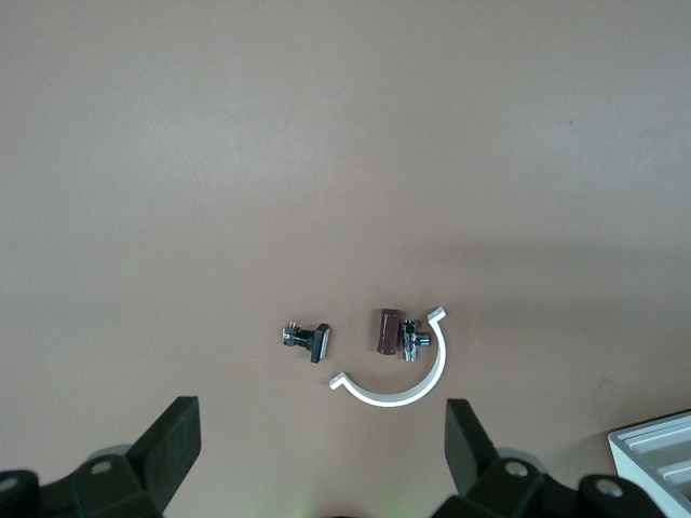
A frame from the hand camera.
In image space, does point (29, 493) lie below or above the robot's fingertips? Below.
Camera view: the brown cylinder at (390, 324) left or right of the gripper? Right.
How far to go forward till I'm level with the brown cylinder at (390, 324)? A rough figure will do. 42 centimetres.
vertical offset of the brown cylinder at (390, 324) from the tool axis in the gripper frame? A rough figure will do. 6 centimetres down.
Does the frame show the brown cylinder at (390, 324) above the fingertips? Yes.
